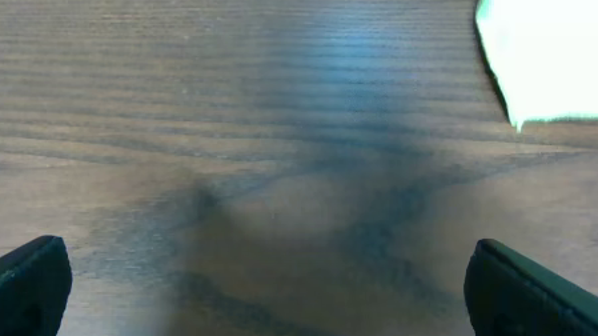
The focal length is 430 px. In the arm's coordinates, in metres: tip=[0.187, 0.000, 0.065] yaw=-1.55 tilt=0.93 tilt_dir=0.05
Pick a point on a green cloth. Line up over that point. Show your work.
Green cloth: at (581, 14)
Where the gripper would land: (266, 288)
Gap right in the picture ≈ 0.156 m
Gap up in the picture ≈ 0.127 m
Picture right, in the arm's axes = (cos(yaw), sin(yaw)) = (cos(-1.55), sin(-1.55)) = (0.021, -1.000)
Picture up, in the arm's axes = (-sin(yaw), cos(yaw)) = (1.000, 0.021)
Move = gap right * picture right + gap up * picture up = 0.156 * (0.021, -1.000) + 0.127 * (1.000, 0.021) = (0.130, -0.153) m
Goal = tip + move = (0.187, 0.000) + (0.130, -0.153) = (0.317, -0.153) m
Distance to move = sqrt(0.130^2 + (-0.153)^2) = 0.201 m
Lined up to begin with (within 0.02 m)? 0.201 >= 0.02, so no
